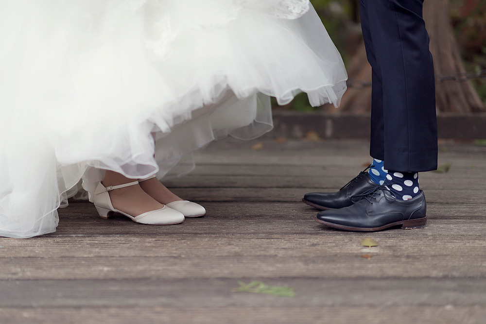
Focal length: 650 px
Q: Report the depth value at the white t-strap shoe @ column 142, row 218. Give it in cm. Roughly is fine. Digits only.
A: 175
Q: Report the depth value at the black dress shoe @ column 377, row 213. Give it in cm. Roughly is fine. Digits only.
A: 167
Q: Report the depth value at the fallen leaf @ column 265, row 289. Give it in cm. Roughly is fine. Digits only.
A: 132
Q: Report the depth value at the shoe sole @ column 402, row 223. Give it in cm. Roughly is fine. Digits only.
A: 169
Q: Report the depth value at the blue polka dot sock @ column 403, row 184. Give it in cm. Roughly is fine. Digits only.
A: 170
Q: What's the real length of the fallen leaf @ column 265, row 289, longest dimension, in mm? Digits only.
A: 127
